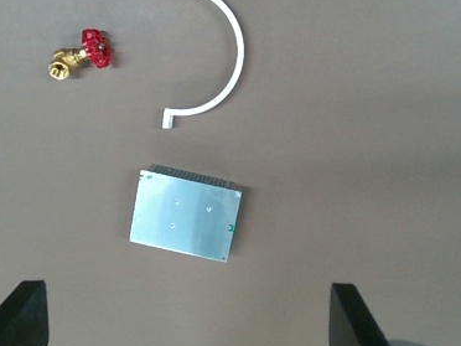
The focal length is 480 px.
Input: Grasp planning: width of the metal box?
Output: 13.1 centimetres
